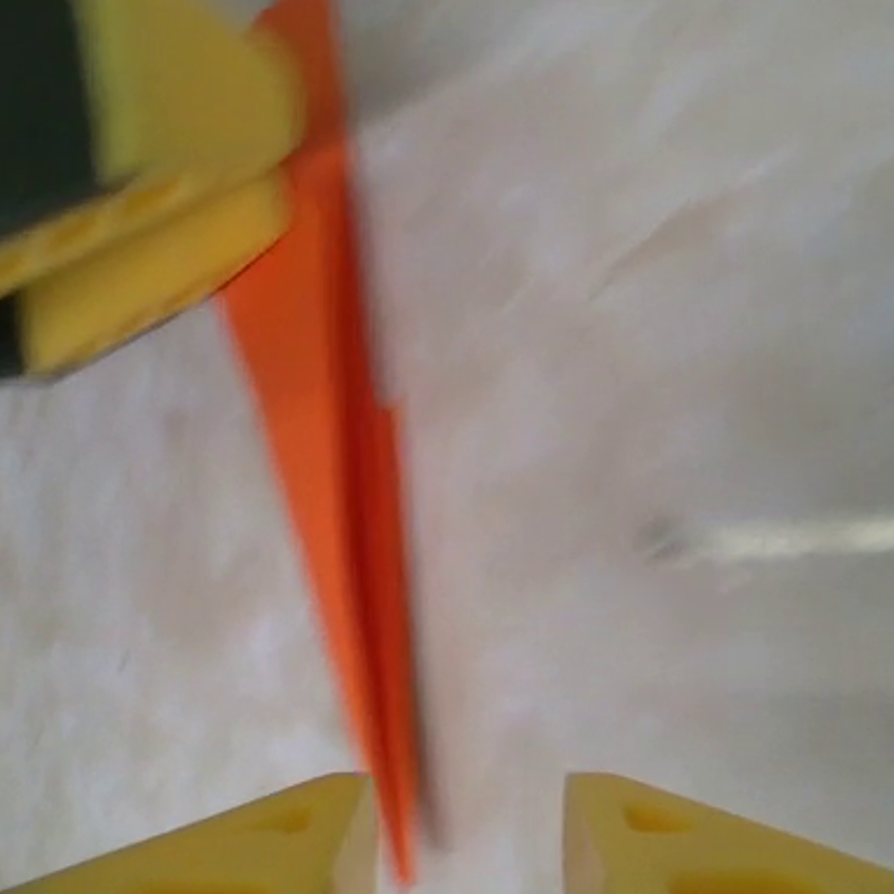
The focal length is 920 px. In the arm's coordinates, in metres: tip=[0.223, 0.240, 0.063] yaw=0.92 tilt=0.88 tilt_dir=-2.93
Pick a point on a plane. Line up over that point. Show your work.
Plane: pixel (338, 415)
Spot straight below the gripper: (733, 729)
Gap right in the image ≈ -0.082 m
Gap up in the image ≈ 0.053 m
Image right, in the arm's axes = (cos(yaw), sin(yaw)) = (cos(0.92), sin(0.92)) = (0.606, 0.796)
Image up, in the arm's axes = (-sin(yaw), cos(yaw)) = (-0.796, 0.606)
Move = gap right × image right + gap up × image up = -0.082 × (0.606, 0.796) + 0.053 × (-0.796, 0.606) = (-0.092, -0.033) m
Target = tip + move = (0.223, 0.240) + (-0.092, -0.033) = (0.131, 0.207) m
Length of the move = √((-0.092)² + (-0.033)²) = 0.098 m
Lined up to begin with (within 0.02 m)? 0.098 ≥ 0.02, so no
